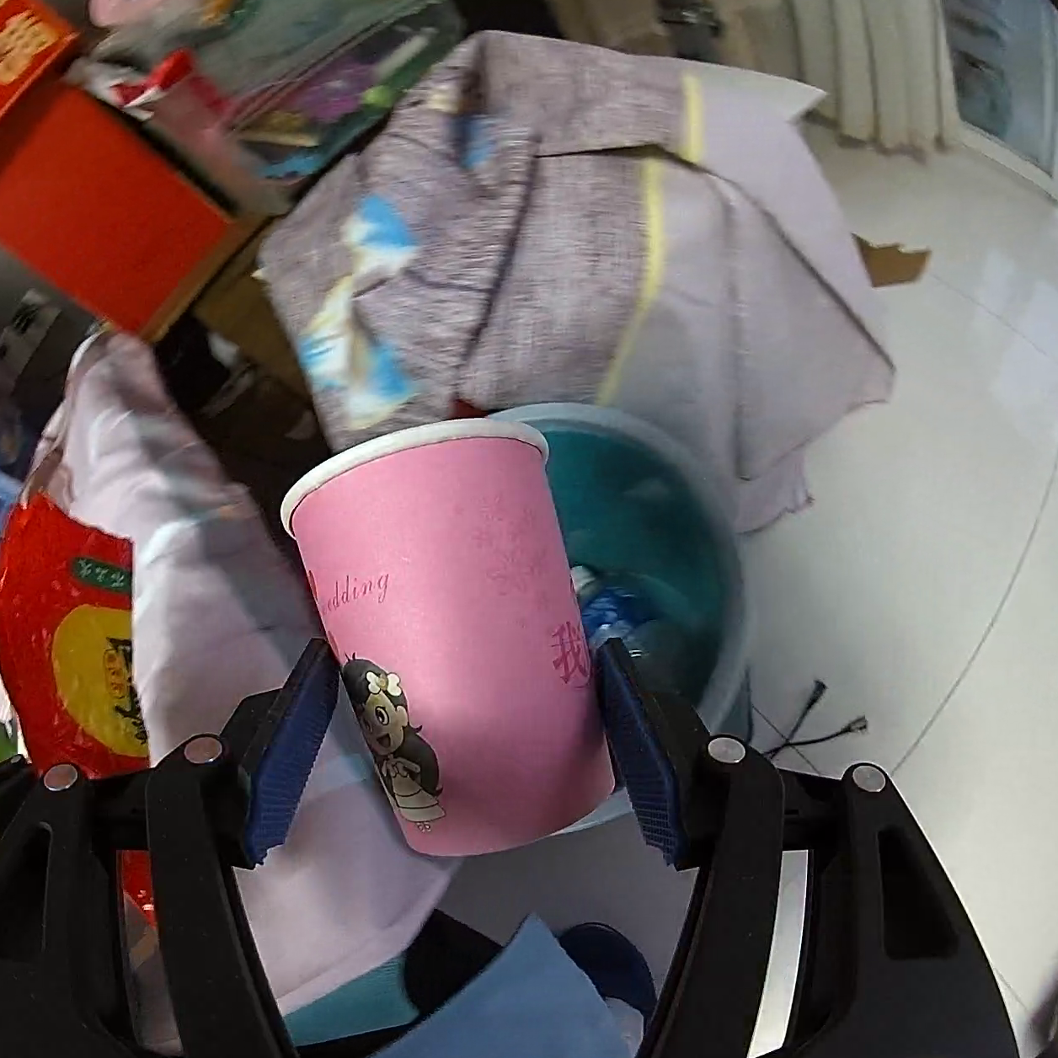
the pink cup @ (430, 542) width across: 2.0 inches.
